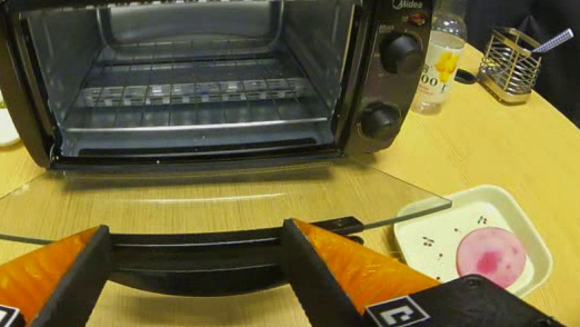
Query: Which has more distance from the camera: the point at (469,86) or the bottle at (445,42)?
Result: The point at (469,86).
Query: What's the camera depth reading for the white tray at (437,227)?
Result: 28.5 cm.
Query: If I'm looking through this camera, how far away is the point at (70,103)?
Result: 27.1 cm.
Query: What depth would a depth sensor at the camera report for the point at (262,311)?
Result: 22.4 cm.
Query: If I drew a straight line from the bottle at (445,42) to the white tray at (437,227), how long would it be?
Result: 21.7 cm.
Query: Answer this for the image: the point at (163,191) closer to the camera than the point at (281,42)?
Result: Yes.
